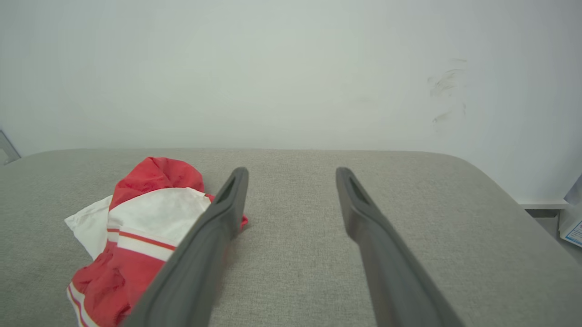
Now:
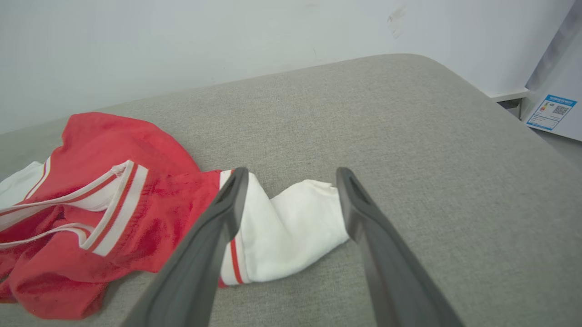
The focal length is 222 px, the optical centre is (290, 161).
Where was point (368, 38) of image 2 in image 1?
[413, 133]
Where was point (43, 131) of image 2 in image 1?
[123, 161]
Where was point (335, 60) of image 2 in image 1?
[379, 146]
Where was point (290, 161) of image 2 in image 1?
[345, 247]
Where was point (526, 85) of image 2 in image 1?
[565, 198]
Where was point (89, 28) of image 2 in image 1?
[182, 85]
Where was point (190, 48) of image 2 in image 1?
[258, 115]
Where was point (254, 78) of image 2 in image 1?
[310, 154]
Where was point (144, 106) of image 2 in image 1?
[214, 159]
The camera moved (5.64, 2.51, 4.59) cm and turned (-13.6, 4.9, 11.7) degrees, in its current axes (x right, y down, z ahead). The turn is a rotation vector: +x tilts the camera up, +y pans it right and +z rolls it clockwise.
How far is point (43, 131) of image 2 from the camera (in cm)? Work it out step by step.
In image 1: (123, 161)
Lens distortion: too large to triangulate
Depth by eye ≈ 38.7 cm
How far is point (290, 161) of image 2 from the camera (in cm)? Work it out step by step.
In image 1: (345, 247)
Lens distortion: small
With the camera's turn undone = (345, 247) rotated by (13.6, -4.9, -11.7) degrees = (333, 180)
Shift in x = 333 - 290 = 43 px
Pixels from centre = 333 - 290 = 43 px
Depth = (focal length · move right - pixels from centre · move ahead) / shift = (222 · 5.64 - 43 · 4.59) / 43 = (1252.08 - 197.37) / 43 = 1054.71 / 43 = 24.5 cm
